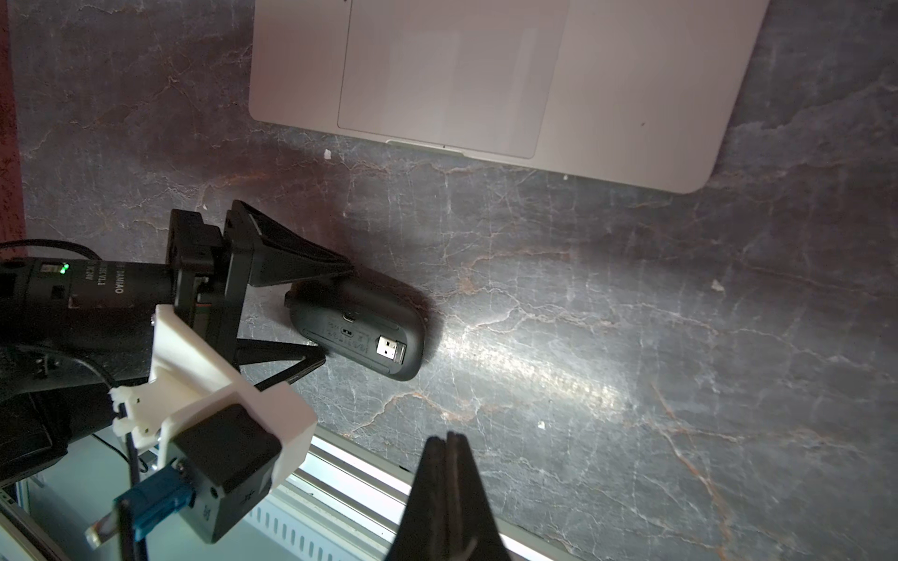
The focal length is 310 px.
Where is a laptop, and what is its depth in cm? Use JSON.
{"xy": [590, 88], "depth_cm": 16.6}
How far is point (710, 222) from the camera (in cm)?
16.3
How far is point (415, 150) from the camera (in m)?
0.213
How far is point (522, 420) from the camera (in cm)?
21.2
